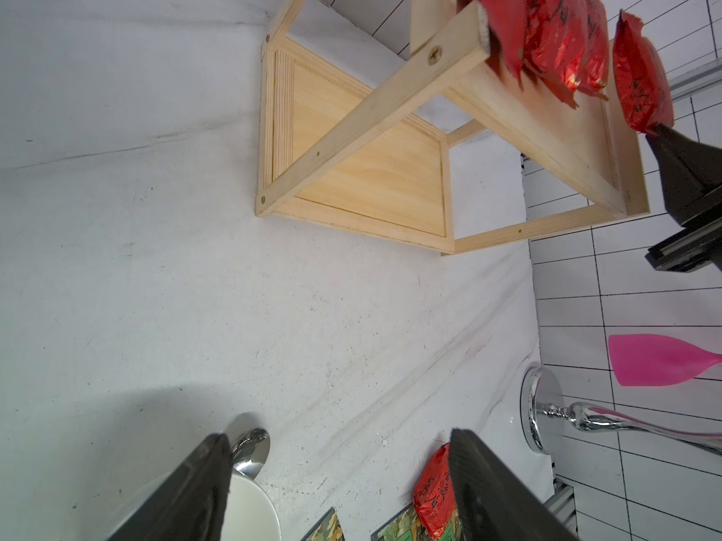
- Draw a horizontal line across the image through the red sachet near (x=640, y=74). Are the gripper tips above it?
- No.
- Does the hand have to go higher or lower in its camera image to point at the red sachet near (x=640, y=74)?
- Move up in the image.
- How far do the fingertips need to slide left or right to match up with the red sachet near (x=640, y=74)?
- 223mm to the right.
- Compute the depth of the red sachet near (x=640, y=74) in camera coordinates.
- It's about 220mm away.
